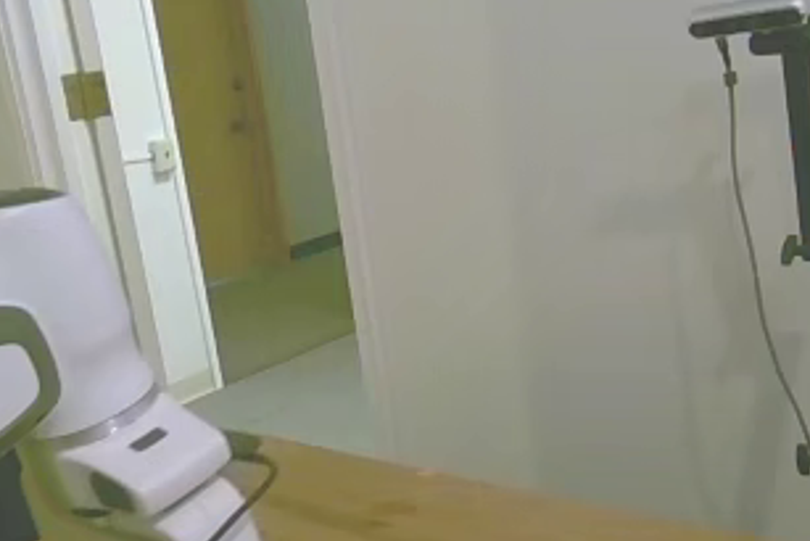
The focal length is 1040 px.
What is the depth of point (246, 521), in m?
0.586
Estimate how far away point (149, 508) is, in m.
0.552
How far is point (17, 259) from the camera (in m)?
0.537
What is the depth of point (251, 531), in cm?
58.8
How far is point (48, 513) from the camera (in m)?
0.680
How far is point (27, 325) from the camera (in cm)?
52.7
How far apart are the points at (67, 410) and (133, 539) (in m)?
0.096
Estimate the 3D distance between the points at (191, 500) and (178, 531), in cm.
2.0
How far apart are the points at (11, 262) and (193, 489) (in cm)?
15.4
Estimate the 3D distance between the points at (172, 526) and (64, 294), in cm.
13.7
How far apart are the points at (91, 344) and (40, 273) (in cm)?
4.8
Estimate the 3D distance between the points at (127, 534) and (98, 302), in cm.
14.8
